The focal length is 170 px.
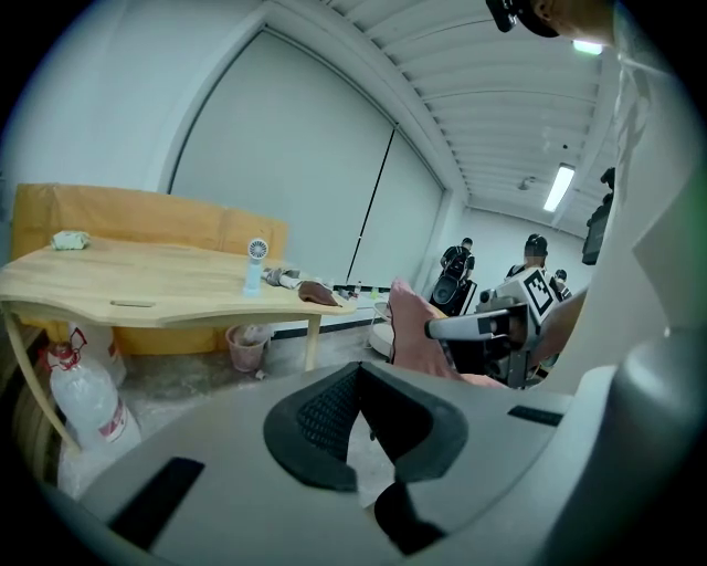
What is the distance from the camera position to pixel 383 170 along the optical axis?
69.36 inches

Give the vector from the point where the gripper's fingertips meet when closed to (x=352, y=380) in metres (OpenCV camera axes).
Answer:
(-0.010, 0.008, -0.015)

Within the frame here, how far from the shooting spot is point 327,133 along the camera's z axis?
1.19 meters

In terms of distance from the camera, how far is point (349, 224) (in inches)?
66.10

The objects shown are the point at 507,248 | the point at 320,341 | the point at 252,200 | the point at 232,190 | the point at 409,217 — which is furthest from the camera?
the point at 507,248

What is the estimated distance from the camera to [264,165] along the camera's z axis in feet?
3.21

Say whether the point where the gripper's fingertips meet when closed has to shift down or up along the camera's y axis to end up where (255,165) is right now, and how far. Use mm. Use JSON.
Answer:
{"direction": "up", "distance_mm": 883}

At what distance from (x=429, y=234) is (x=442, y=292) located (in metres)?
1.15

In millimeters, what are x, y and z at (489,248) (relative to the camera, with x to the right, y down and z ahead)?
(3182, -804, 3299)

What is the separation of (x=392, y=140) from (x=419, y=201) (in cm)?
106.2

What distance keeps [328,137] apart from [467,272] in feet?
8.72

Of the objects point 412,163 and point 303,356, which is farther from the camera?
point 412,163

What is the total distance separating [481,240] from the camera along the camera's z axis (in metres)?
3.44

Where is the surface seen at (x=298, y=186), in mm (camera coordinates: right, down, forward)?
(-463, -779, 1208)

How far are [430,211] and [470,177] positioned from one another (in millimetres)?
1292

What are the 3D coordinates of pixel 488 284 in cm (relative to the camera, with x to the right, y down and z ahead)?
(308.6, 6.3, 327.6)

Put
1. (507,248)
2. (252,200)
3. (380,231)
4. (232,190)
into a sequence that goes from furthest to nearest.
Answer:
1. (507,248)
2. (380,231)
3. (252,200)
4. (232,190)

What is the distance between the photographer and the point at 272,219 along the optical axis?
1.03 metres

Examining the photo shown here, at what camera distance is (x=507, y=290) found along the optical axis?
7.35 inches

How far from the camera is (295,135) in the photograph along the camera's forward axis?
1.03 metres

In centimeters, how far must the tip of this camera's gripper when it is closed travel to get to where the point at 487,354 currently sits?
19.7

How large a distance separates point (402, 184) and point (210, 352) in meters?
2.77

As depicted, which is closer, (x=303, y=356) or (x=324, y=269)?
(x=303, y=356)

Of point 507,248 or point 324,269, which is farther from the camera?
point 507,248

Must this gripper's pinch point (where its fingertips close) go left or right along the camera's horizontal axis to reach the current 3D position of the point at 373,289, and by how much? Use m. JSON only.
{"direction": "right", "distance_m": 0.237}

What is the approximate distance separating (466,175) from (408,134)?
1783 mm

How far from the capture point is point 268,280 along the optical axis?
615 millimetres
